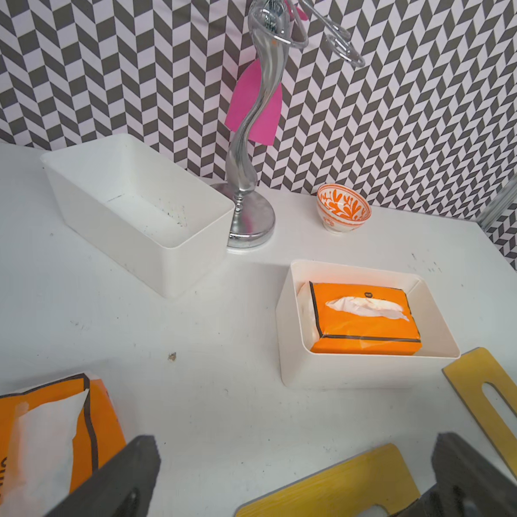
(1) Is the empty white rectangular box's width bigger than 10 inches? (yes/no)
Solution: No.
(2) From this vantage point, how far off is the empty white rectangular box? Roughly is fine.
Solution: 16 inches.
